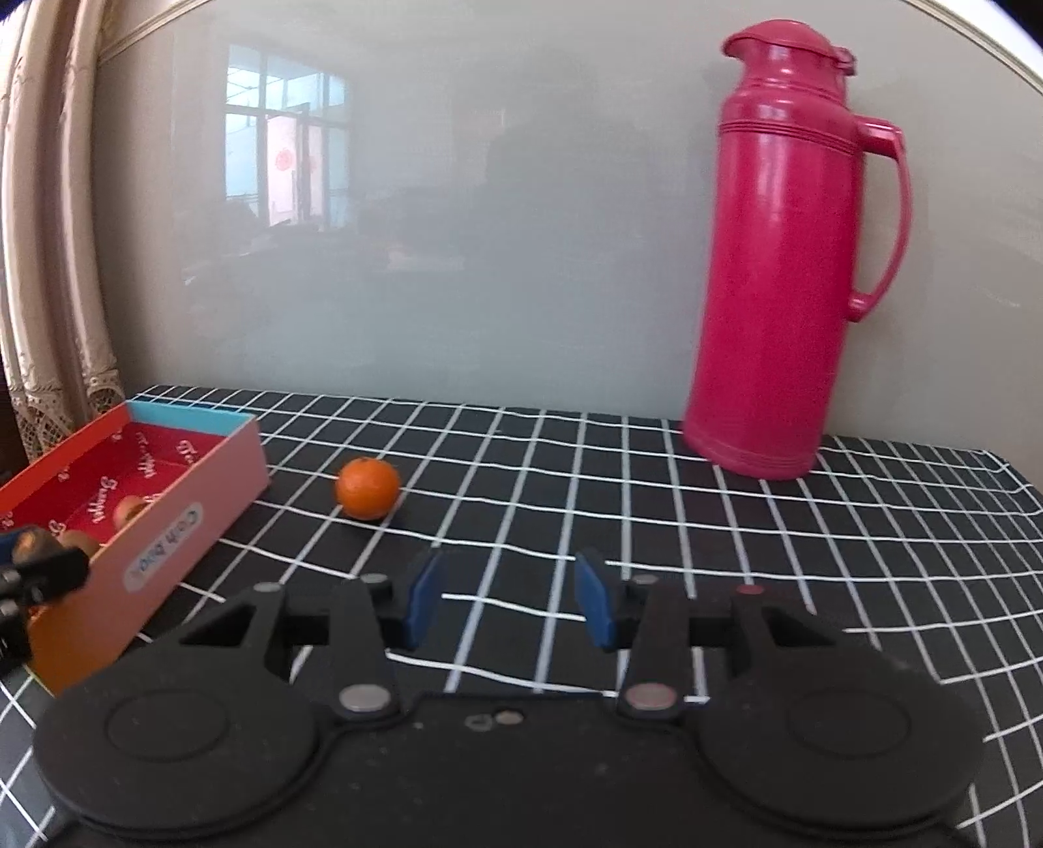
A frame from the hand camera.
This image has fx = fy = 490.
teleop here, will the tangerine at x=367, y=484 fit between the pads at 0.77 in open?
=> No
